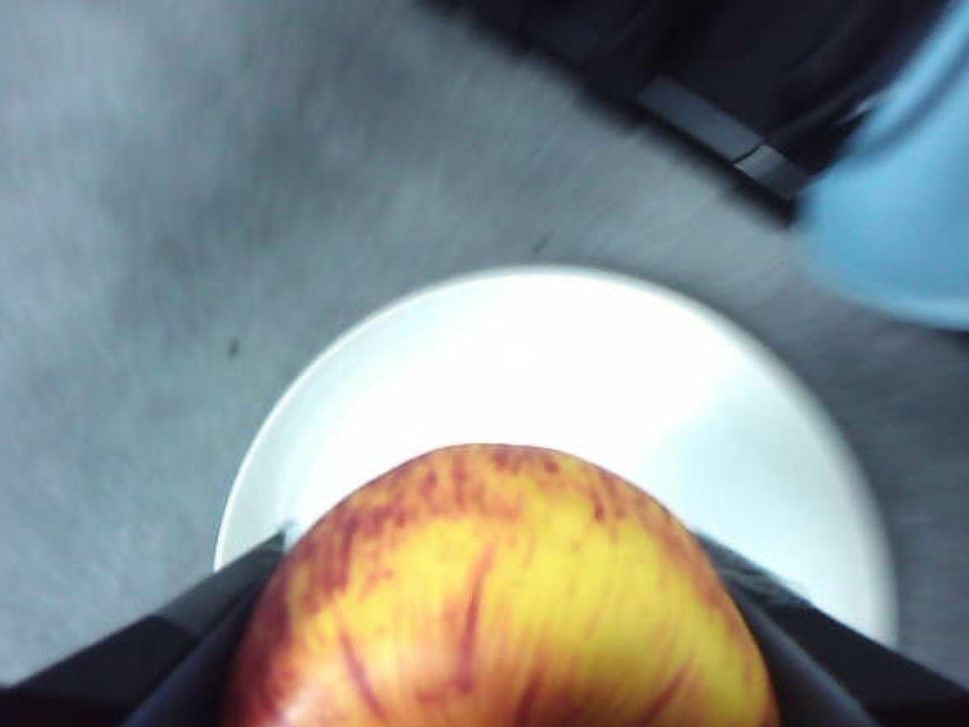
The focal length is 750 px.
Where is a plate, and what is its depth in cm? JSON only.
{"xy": [605, 368], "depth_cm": 24.9}
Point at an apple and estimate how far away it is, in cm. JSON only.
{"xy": [497, 591], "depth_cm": 7.6}
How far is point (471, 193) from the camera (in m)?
0.28
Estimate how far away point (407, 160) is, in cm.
28.6
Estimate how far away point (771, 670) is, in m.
0.09
